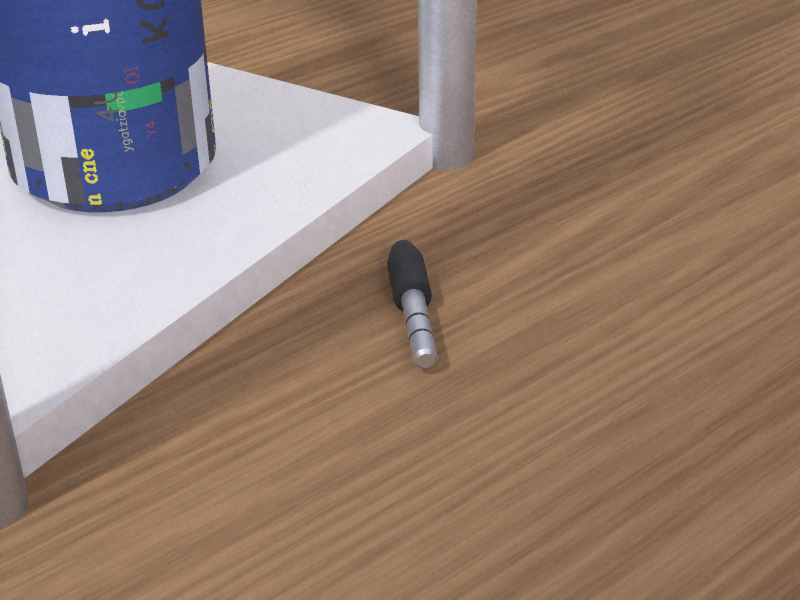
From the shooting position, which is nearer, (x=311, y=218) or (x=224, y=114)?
(x=311, y=218)

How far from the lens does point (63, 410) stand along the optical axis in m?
0.309

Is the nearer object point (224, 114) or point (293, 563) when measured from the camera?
point (293, 563)

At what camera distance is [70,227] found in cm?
37.7

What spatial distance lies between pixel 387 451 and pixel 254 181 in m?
0.122

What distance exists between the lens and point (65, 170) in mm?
371

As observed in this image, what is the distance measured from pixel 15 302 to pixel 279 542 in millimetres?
109

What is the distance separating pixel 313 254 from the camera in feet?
1.258

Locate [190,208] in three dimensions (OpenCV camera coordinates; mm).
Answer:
(-62, -27, 385)

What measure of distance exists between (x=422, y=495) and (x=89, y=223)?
0.467 ft

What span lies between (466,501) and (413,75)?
9.43 inches

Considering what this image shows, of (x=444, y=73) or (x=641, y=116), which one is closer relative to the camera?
(x=444, y=73)

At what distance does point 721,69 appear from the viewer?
1.624ft

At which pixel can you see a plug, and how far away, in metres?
(413, 300), 0.349 metres

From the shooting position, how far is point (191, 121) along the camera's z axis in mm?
380

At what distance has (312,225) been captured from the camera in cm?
37.9

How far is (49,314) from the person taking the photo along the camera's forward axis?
339 millimetres

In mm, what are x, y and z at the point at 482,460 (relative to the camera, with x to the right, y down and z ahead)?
(19, 38, 306)
